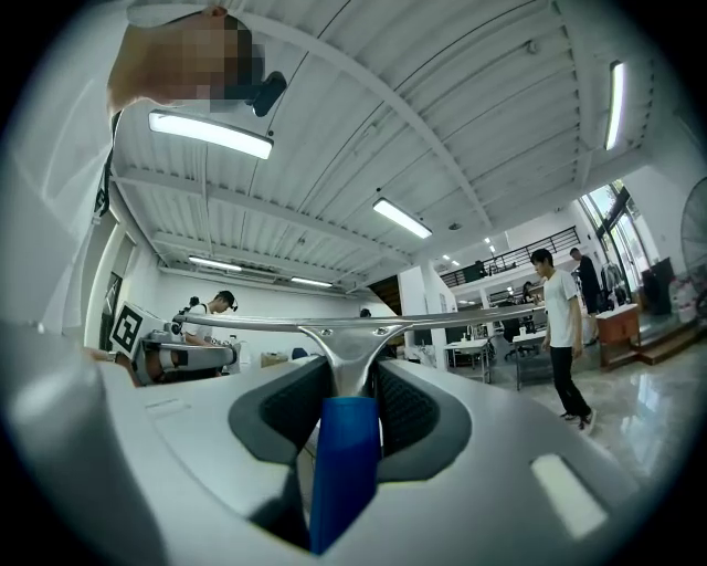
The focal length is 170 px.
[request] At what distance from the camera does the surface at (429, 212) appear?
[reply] 244.0 centimeters
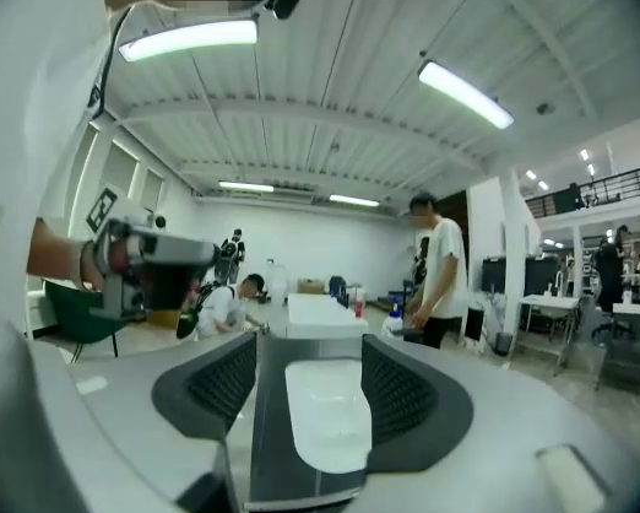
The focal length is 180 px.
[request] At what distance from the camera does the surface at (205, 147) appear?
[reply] 253.1 centimeters
